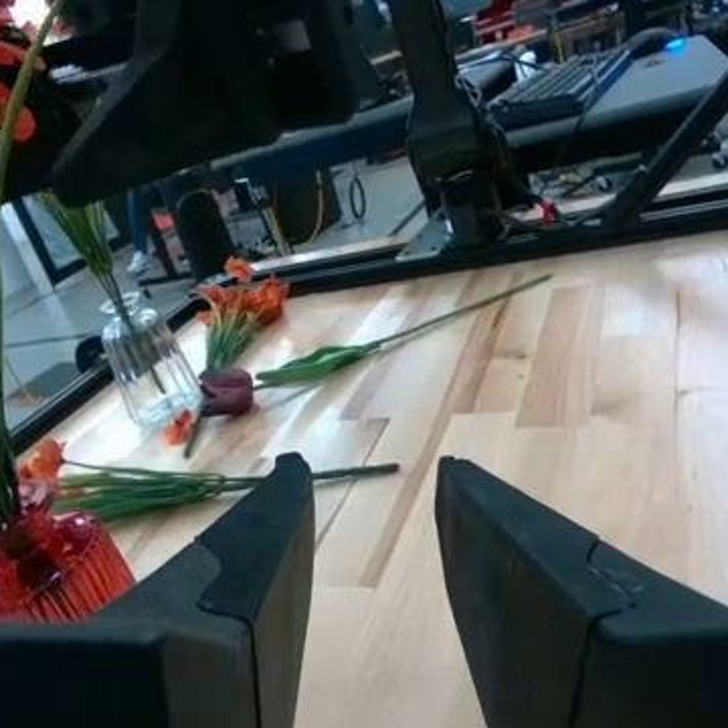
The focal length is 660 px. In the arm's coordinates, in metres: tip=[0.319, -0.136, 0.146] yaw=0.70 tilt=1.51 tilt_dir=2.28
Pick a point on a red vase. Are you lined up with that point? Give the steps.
Red vase: pixel (49, 573)
Where the gripper would land if it went straight down: below the image
Offset right in the image ~ -0.113 m
Offset up in the image ~ 0.073 m
Image right, in the arm's axes = (cos(yaw), sin(yaw)) = (cos(0.70), sin(0.70)) = (0.765, 0.644)
Image up, in the arm's axes = (-sin(yaw), cos(yaw)) = (-0.644, 0.765)
Move = offset right * image right + offset up * image up = -0.113 * (0.765, 0.644) + 0.073 * (-0.644, 0.765) = (-0.133, -0.017) m
Goal = tip + move = (0.319, -0.136) + (-0.133, -0.017) = (0.186, -0.153) m
Length of the move = sqrt((-0.133)**2 + (-0.017)**2) = 0.134 m
Lined up (within 0.02 m)? 0.134 >= 0.02, so no
